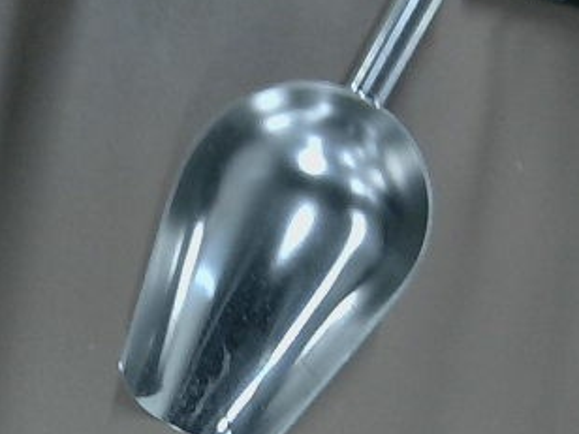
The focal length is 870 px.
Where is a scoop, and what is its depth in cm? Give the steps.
Pixel: (294, 228)
Opposite edges: (222, 114), (429, 203)
Apparent size = √((429 - 222)² + (203 - 114)²) = 225 px
Physical size ≈ 8.6 cm
Distance = focal length · physical size / apparent size = 870 · 8.6 / 225 = 33.3 cm
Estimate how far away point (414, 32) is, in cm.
35.5
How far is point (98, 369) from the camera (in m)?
0.358
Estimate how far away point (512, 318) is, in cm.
37.1
